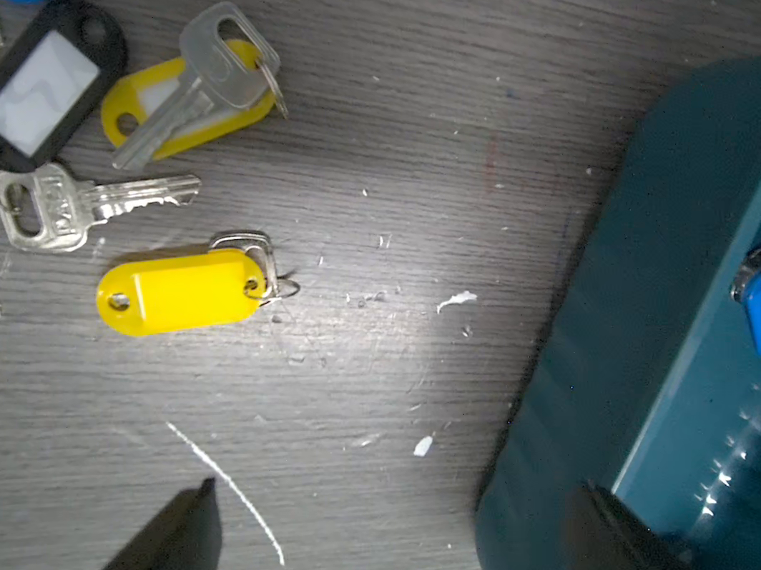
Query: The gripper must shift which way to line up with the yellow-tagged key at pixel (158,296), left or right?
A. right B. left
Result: B
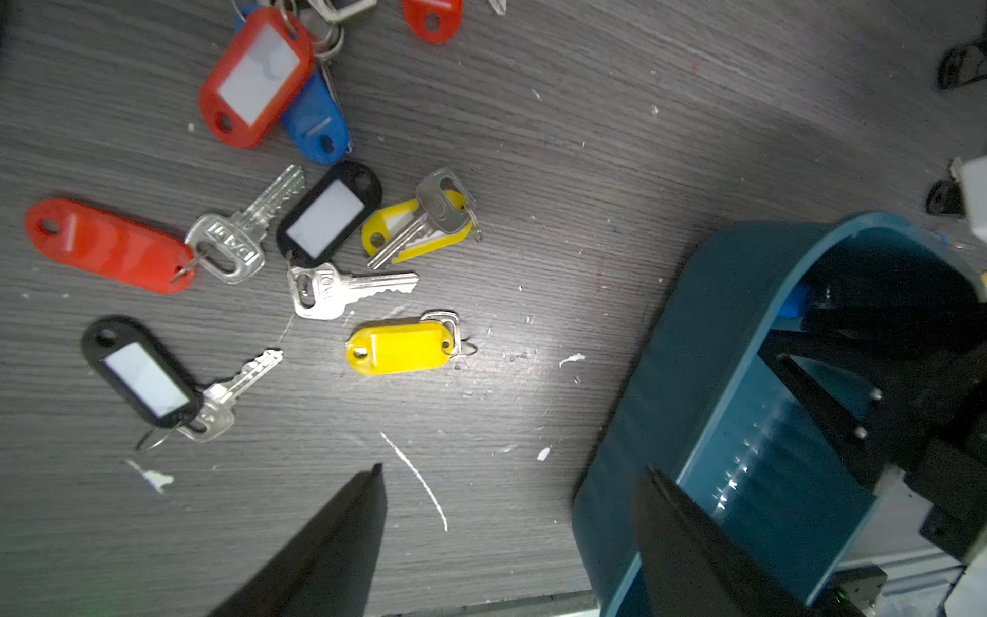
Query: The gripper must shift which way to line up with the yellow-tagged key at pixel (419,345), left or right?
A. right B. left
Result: B
